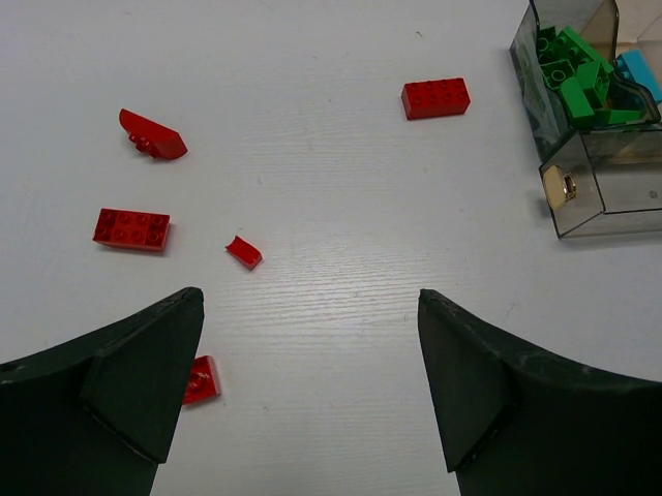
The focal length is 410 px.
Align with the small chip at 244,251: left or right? left
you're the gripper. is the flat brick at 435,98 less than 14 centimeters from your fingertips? no
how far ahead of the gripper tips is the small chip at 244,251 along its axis approx. 15.0 centimeters
